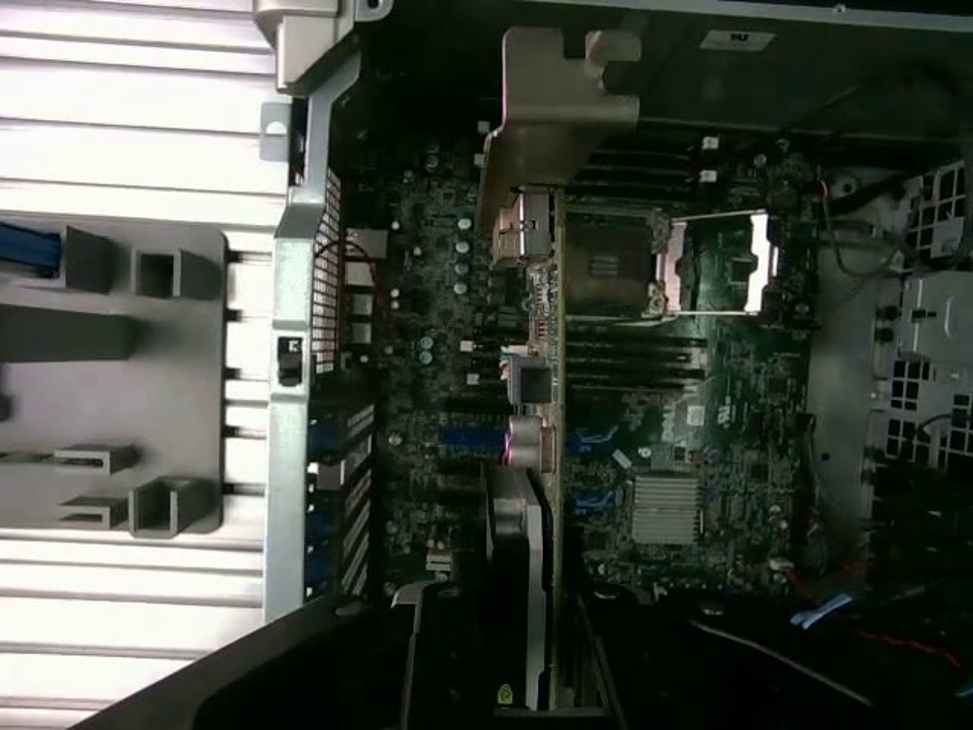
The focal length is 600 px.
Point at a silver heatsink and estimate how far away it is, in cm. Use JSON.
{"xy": [665, 510], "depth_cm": 39.4}
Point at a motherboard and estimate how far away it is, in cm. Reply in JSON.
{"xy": [715, 396], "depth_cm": 39.5}
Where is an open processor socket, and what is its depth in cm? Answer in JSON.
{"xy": [662, 266], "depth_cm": 38.2}
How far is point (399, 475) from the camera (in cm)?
39.4
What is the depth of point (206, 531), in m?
0.410
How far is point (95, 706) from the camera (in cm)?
41.9
